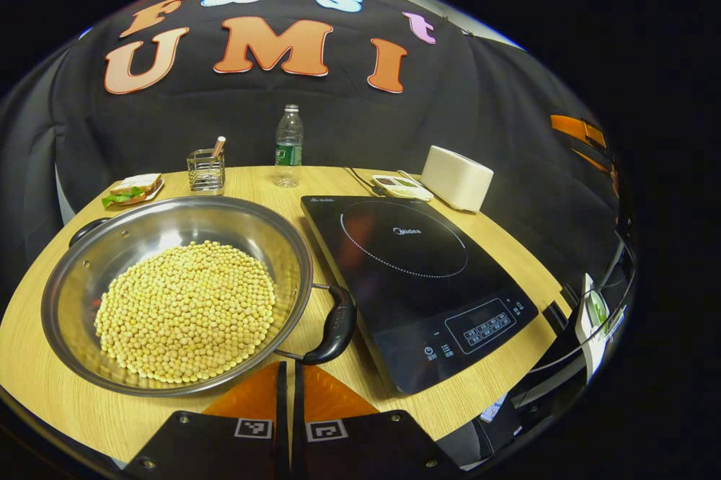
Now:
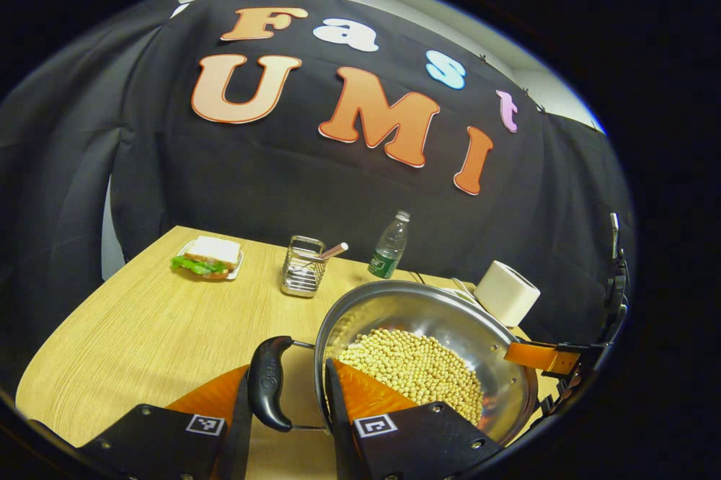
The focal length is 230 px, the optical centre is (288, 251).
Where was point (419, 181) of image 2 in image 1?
[328, 87]
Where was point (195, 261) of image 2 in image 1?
[118, 194]
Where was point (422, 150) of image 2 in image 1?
[322, 61]
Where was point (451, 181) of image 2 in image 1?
[365, 83]
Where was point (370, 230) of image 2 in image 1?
hidden
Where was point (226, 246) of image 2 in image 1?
[146, 177]
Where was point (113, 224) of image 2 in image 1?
[67, 201]
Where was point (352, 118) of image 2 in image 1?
[243, 53]
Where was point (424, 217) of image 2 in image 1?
[344, 117]
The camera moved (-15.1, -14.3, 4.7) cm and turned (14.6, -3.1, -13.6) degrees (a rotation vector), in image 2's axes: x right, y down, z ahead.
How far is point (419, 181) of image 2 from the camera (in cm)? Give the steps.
Match in image 1: (328, 87)
Lens distortion: too large to triangulate
Depth by eye ≈ 65.9 cm
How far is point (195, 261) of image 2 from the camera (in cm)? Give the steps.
Match in image 1: (118, 194)
Lens distortion: too large to triangulate
Depth by eye ≈ 42.7 cm
